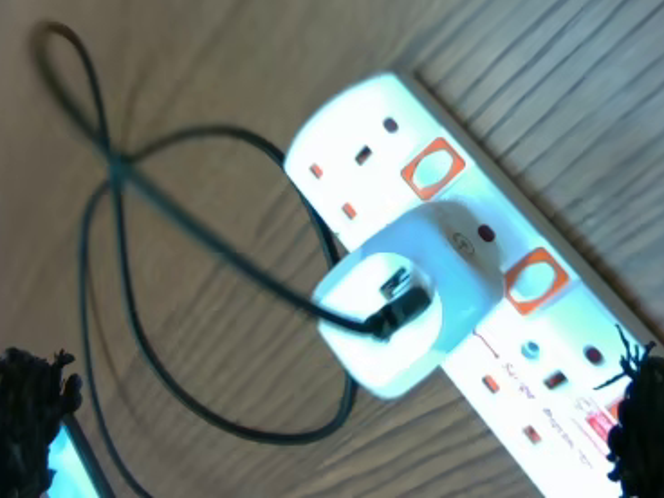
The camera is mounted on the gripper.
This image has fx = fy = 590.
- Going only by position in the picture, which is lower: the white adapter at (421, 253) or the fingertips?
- The fingertips.
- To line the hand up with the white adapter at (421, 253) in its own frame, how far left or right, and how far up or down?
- Right 2.4 cm, down 3.3 cm.
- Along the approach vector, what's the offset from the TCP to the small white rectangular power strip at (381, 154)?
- 14.1 cm.
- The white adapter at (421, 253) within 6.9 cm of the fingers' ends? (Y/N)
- N.
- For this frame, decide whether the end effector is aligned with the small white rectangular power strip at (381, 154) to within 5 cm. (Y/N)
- Y.
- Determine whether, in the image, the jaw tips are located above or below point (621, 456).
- Above.
